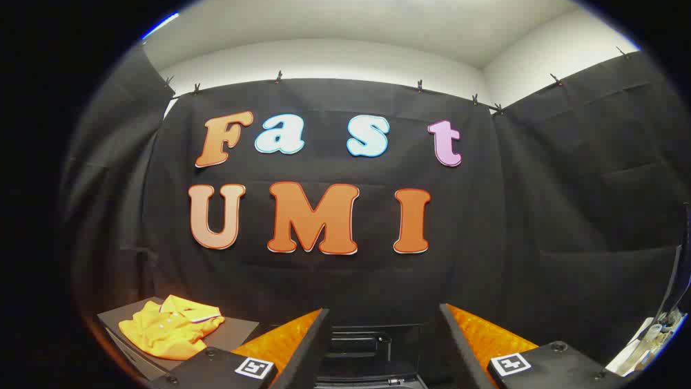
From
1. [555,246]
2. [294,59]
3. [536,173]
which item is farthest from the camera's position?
[294,59]

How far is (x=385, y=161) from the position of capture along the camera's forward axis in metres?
1.094

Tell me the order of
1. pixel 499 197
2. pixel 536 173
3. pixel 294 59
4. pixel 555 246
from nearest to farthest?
pixel 555 246
pixel 536 173
pixel 499 197
pixel 294 59

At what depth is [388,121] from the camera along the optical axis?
1.162 metres

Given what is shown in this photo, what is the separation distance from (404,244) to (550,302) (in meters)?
0.872

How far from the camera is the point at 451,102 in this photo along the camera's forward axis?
4.123 ft

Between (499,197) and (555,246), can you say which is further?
(499,197)

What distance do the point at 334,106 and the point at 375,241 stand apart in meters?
0.855

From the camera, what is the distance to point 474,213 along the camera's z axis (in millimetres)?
1062

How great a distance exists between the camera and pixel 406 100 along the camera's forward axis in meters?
1.223

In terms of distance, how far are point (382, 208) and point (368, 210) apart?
6.7 centimetres

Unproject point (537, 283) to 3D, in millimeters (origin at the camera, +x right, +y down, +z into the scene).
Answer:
(956, 506, 716)

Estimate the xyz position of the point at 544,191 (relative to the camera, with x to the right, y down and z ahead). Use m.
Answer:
(1.015, -0.049, 0.809)

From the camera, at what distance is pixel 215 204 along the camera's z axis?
0.956 meters

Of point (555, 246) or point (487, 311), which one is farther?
point (487, 311)

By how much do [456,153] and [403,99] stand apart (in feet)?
1.641

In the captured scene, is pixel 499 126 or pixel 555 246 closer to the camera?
pixel 555 246

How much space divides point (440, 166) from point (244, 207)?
102.6cm

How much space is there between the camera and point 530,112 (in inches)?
35.61

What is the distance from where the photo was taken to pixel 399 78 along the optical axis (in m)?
1.367

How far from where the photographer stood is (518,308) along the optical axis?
0.765 metres

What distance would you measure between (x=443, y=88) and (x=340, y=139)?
1004 mm

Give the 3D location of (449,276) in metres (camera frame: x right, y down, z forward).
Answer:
(0.515, 0.477, 0.967)
